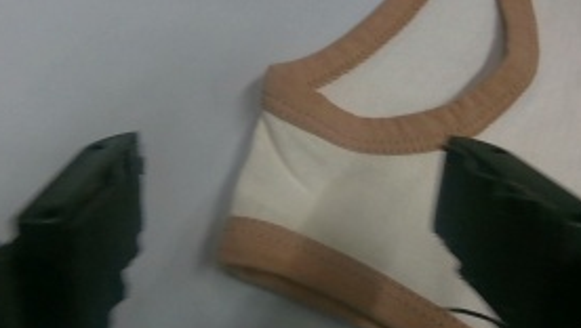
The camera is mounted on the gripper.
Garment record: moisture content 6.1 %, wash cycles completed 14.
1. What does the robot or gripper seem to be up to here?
It seems to be handling or reaching for a small garment laid on a flat surface.
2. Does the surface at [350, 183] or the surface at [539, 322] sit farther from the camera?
The surface at [350, 183]
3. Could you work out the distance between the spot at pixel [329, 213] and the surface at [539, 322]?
6.1cm
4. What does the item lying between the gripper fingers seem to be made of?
Soft knitted fabric
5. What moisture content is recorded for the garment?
The garment's recorded moisture content is 6.1 %.
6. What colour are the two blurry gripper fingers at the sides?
The gripper fingers are black or very dark.
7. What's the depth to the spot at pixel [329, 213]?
12.6cm
